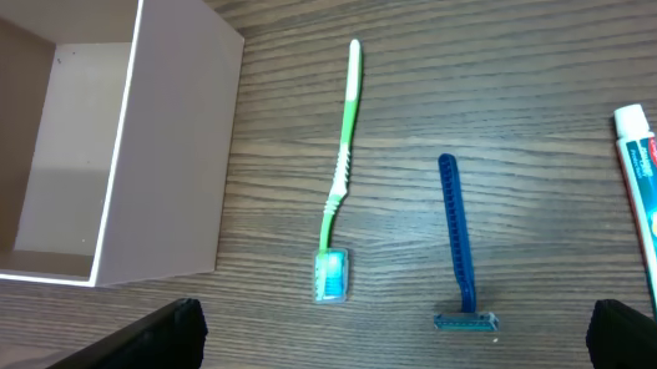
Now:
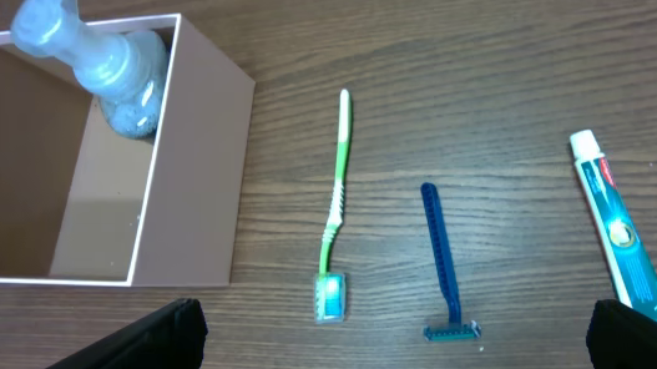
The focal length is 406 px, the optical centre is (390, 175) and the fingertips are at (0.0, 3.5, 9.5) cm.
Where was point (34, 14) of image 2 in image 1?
out of view
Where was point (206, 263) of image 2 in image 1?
[190, 243]
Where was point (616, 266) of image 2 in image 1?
[655, 260]
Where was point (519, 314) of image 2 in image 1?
[539, 306]
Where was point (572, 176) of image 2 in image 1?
[612, 156]
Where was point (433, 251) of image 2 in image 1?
[448, 231]
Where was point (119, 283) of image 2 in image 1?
[81, 283]
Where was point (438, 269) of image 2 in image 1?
[452, 252]
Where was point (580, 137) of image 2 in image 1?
[627, 112]
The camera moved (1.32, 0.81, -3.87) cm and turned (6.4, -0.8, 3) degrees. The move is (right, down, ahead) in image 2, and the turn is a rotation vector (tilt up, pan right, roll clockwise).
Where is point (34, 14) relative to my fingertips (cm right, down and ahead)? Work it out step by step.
In image 1: out of view, so can't triangulate
Depth by eye: about 21.5 cm
Right of the camera: about -19.1 cm
Down from the camera: about -8.6 cm
Offset = (right, down, depth) - fingertips = (-19.1, -8.6, 21.5) - (0.0, 3.5, 9.5) = (-19.1, -12.1, 12.0) cm
Is that point where the fingertips would close? no
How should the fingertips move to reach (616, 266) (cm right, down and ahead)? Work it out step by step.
In image 1: (655, 260)
Lens distortion: small
Corrected for the turn = (655, 260) rotated by (-6.4, 0.8, -3) degrees = (676, 295)
Parallax in x = 676 - 616 = 60 px
Pixels from centre = 676 - 390 = 286 px
Depth = (focal length * move right - pixels from centre * move ahead) / parallax = (406 * 1.32 - 286 * (-3.87)) / 60 = (535.92 - (-1106.82)) / 60 = 1642.74 / 60 = 27.4 cm
Right of the camera: about 15.4 cm
Down from the camera: about 6.2 cm
Offset = (right, down, depth) - fingertips = (15.4, 6.2, 27.4) - (0.0, 3.5, 9.5) = (15.4, 2.7, 17.9) cm
Is that point where the fingertips would close? no
